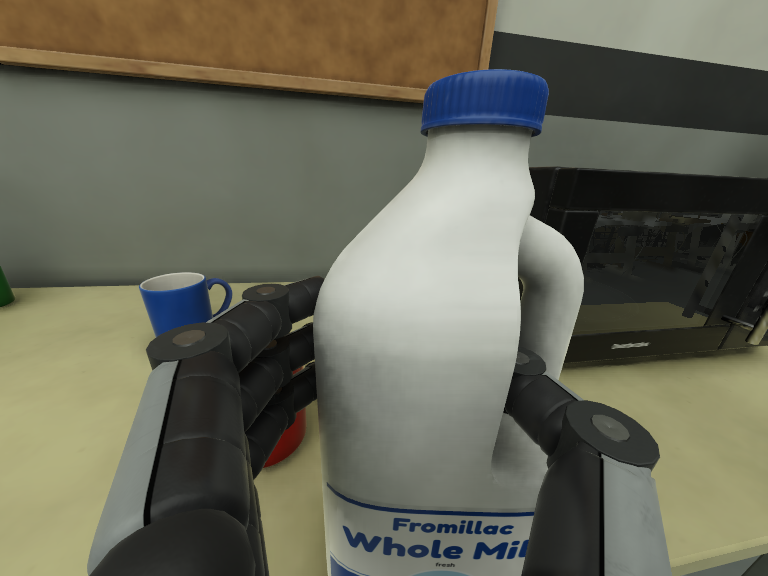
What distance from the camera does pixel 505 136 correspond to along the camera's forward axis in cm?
8.7

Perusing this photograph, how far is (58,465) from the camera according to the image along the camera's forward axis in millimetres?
250

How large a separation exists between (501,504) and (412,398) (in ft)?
0.21

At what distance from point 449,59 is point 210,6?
44.6 centimetres

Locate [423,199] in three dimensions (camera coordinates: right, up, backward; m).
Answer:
(0.013, 0.029, -0.091)

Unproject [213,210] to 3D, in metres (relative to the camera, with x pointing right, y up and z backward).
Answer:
(-0.377, 0.171, -0.619)

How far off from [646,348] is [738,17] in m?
0.88

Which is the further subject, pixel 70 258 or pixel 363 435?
pixel 70 258

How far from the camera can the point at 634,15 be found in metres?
0.62

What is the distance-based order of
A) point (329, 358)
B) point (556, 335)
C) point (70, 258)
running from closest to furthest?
point (329, 358) → point (556, 335) → point (70, 258)

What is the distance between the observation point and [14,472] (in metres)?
0.24

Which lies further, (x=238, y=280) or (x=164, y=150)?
(x=238, y=280)

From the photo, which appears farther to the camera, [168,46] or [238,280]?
[238,280]

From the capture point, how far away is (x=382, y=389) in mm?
89

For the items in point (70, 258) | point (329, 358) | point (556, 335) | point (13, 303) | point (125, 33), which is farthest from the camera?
point (70, 258)

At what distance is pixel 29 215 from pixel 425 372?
88.8 centimetres

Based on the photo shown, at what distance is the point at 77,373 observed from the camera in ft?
1.18

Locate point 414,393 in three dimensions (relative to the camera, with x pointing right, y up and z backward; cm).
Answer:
(1.0, -3.3, -8.9)

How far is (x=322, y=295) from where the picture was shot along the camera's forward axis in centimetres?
9.6

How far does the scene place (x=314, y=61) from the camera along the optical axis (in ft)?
1.77

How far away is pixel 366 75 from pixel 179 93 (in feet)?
1.18

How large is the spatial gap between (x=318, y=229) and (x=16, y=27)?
0.57 m

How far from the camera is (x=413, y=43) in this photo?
1.825ft
